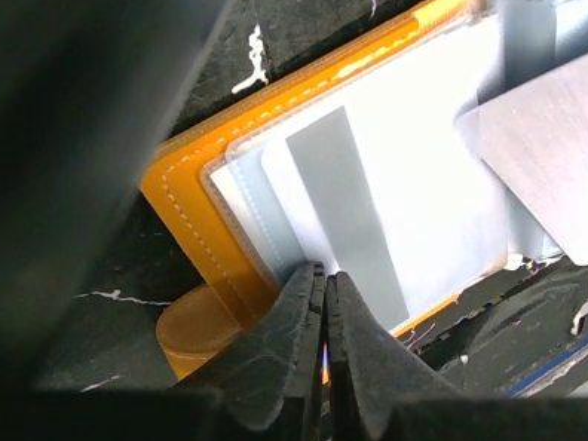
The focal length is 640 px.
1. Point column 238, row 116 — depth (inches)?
I'd say 4.4in.
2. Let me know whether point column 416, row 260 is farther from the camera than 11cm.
yes
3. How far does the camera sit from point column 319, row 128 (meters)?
That's 0.121m.
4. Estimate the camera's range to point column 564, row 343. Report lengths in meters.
The camera is 0.303m from point column 564, row 343.
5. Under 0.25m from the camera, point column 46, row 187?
yes
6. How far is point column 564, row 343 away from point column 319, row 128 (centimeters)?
Somewhere around 23.4cm.
